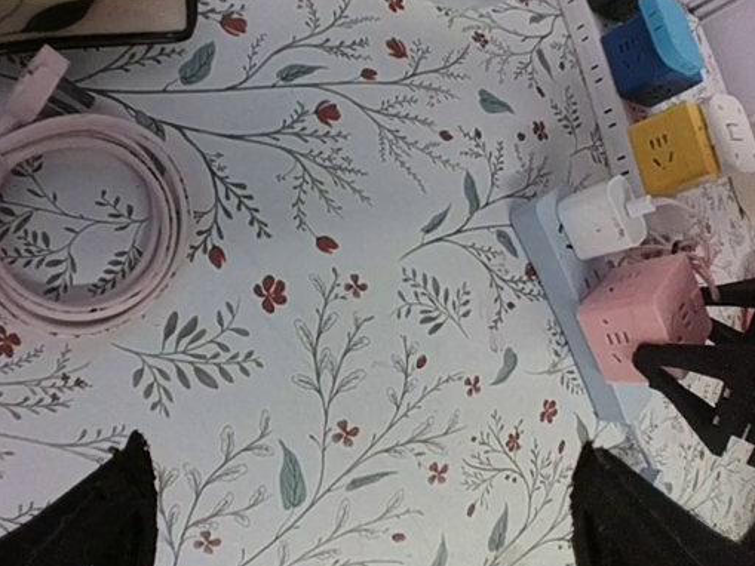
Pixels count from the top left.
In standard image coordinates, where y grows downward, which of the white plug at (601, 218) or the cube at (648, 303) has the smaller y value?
the white plug
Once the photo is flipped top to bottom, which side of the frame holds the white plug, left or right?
right
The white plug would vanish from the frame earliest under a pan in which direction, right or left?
left
